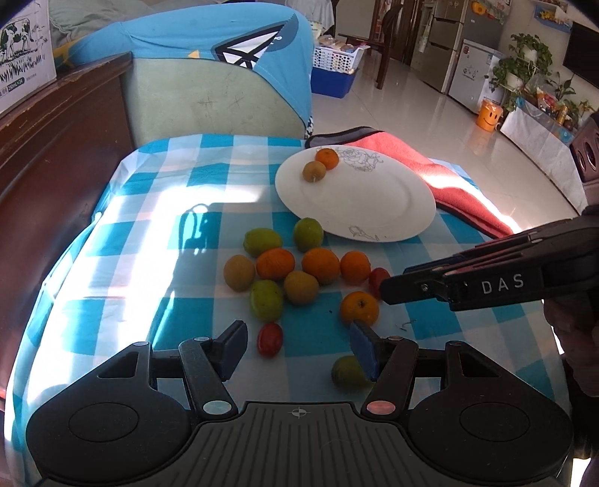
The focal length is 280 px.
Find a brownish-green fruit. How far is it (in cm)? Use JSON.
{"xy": [240, 271], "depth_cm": 22.8}
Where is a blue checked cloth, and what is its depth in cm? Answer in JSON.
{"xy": [178, 208], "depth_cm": 30.6}
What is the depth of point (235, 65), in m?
0.344
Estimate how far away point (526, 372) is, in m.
0.202
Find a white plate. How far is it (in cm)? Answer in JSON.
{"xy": [371, 198], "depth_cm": 33.6}
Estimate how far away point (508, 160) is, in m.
1.467
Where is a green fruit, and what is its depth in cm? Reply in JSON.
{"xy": [258, 241], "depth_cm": 25.0}
